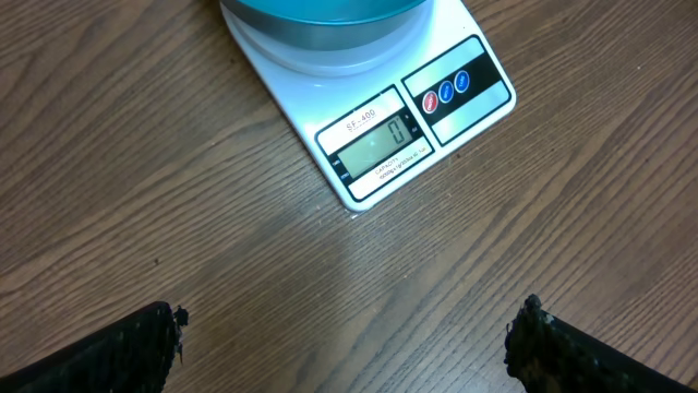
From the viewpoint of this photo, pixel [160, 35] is 25.5 cm away.
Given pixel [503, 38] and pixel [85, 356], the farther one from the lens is pixel [503, 38].
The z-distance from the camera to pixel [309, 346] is 24.7 cm.
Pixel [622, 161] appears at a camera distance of 28.2 cm.
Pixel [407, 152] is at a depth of 24.8 cm.
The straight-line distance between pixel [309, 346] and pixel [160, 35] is 24.7 cm.
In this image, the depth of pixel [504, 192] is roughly 27.0 cm.
